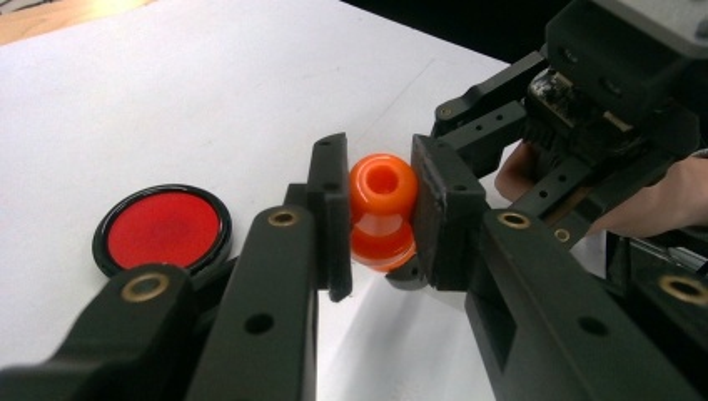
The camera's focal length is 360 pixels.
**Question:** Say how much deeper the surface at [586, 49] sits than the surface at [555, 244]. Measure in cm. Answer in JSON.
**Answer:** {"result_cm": 5.1}

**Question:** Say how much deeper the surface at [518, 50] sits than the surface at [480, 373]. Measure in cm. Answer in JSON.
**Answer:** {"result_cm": 36.6}

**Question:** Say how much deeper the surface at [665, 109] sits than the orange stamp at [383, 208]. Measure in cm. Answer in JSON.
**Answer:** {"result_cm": 3.7}

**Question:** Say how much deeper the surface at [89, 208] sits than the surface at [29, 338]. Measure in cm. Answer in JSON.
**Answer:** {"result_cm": 5.0}

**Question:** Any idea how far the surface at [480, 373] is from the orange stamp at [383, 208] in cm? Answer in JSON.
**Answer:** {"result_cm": 13.4}

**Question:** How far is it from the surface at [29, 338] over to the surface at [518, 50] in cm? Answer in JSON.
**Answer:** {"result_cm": 62.6}

